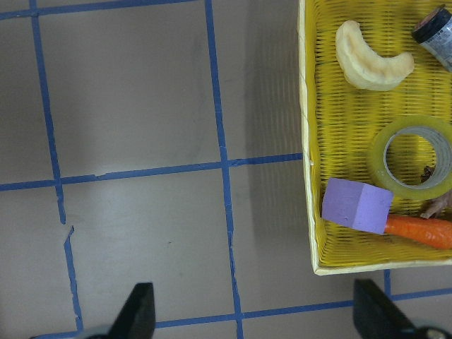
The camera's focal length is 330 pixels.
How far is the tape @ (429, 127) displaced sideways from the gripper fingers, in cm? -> right 24.7
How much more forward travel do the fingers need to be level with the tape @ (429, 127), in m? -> 0.276
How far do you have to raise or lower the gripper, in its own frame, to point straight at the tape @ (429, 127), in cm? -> up 8.6
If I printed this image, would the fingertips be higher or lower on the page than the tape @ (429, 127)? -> lower
